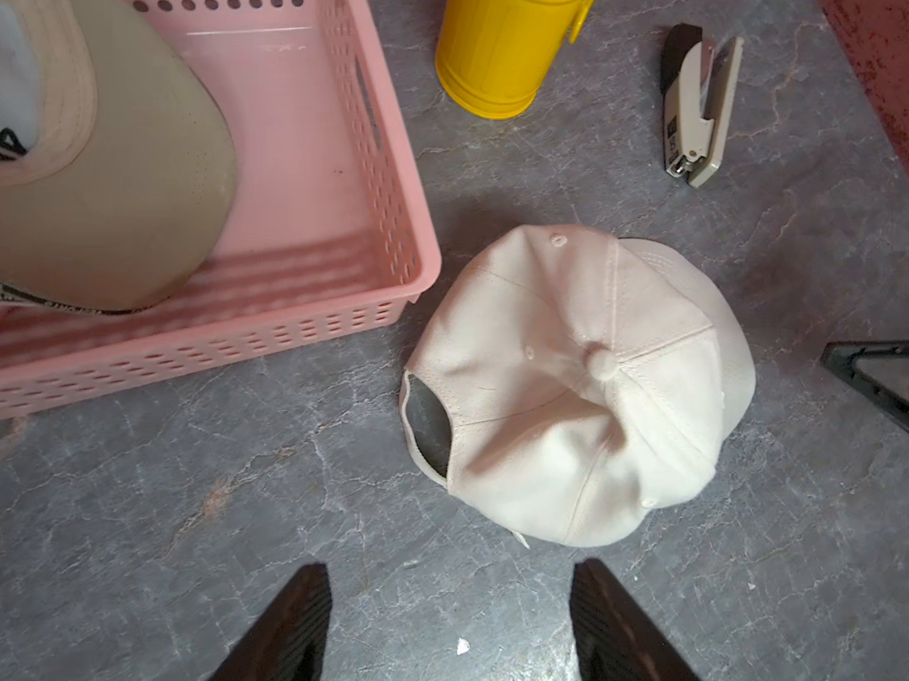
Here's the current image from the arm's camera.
### left/right + up/down from the gripper axis to the yellow cup
(A) right by 4.2 centimeters, up by 14.3 centimeters
(B) left by 4.2 centimeters, down by 14.3 centimeters
(C) right by 4.2 centimeters, down by 14.3 centimeters
(D) left by 4.2 centimeters, up by 14.3 centimeters
A

### How far is the fingertip position from the pink basket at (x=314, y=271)?
(A) 12.4 centimeters
(B) 23.6 centimeters
B

### Depth of the stapler from the viewer?
(A) 173.4 centimeters
(B) 37.0 centimeters
(C) 17.1 centimeters
(D) 80.1 centimeters
B

### L/R offset to the stapler from the tips?
(A) right by 21.0 centimeters
(B) left by 21.0 centimeters
A

### how far up or down should you move the gripper, in its own frame, to line up on the stapler?
(A) up by 6.9 centimeters
(B) down by 6.9 centimeters
A

### Find the distance between the yellow cup and the camera.
(A) 27.1 centimeters
(B) 12.9 centimeters
(C) 6.1 centimeters
A

